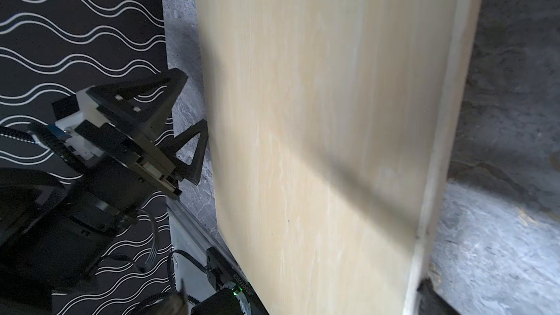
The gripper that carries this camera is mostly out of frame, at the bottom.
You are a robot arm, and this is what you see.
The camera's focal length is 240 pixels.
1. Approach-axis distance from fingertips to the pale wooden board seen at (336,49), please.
Looks like 6.7 centimetres.
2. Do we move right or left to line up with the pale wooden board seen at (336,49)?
I'm going with right.
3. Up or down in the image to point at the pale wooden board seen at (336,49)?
Go up.
